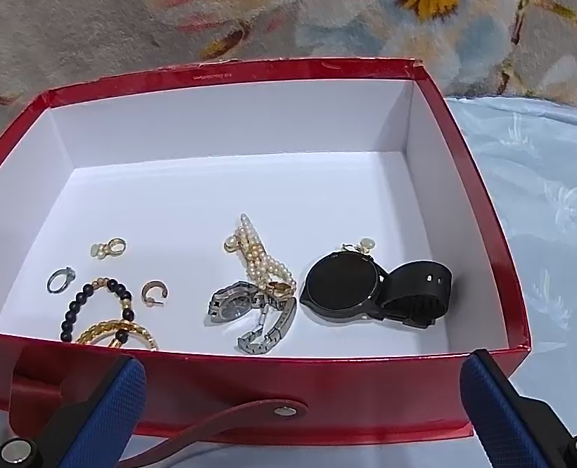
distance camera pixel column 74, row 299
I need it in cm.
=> 28.1
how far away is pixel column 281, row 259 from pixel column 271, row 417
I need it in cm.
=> 13.1
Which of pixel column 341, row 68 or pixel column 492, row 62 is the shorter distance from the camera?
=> pixel column 341, row 68
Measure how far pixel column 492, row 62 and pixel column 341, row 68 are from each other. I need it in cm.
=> 20.0
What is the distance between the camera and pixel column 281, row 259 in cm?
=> 29.6
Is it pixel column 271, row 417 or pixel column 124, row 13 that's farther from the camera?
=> pixel column 124, row 13
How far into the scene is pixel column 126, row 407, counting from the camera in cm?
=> 9.3
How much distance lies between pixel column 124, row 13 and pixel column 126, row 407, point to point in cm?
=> 37.8
